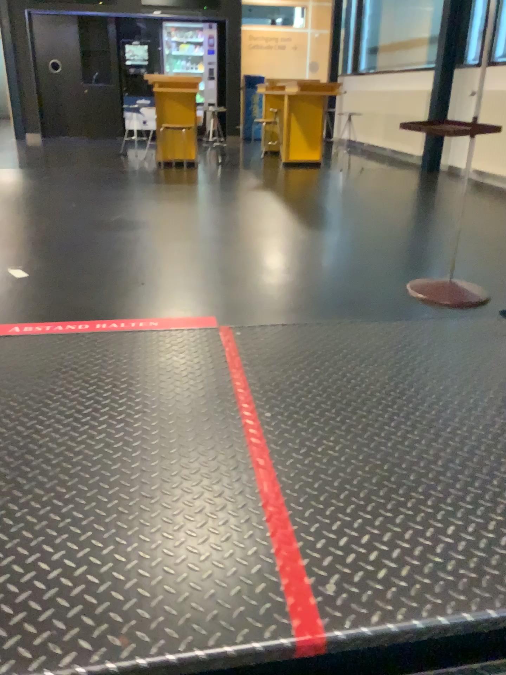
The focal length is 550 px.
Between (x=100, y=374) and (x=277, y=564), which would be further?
(x=100, y=374)

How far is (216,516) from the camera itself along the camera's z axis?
1.13 metres

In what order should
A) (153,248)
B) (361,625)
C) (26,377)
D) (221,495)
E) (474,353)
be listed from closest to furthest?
(361,625), (221,495), (26,377), (474,353), (153,248)

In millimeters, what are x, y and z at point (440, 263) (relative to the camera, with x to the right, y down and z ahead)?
(952, -336, 2803)

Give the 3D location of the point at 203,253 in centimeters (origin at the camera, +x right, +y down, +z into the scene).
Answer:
(-26, -41, 294)

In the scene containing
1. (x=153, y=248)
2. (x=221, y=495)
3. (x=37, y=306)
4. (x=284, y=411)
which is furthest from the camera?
(x=153, y=248)

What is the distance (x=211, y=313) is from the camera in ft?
7.02

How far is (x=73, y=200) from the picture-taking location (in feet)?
13.8

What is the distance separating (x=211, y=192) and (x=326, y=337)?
2904 mm

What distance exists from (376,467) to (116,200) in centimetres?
349

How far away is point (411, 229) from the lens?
351 cm

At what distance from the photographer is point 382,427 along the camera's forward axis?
1441mm

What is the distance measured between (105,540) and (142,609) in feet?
0.59

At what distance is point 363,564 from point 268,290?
153 cm

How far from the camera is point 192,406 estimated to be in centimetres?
152

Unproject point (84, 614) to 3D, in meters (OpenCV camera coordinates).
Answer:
(-0.27, 0.47, 0.91)

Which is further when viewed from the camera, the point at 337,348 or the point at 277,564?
the point at 337,348

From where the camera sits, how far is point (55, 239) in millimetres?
3172

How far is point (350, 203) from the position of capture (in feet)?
14.0

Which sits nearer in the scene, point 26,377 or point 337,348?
point 26,377

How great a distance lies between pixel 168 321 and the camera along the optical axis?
2.04 metres

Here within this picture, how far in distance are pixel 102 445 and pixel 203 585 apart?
50 centimetres

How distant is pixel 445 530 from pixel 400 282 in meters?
1.61
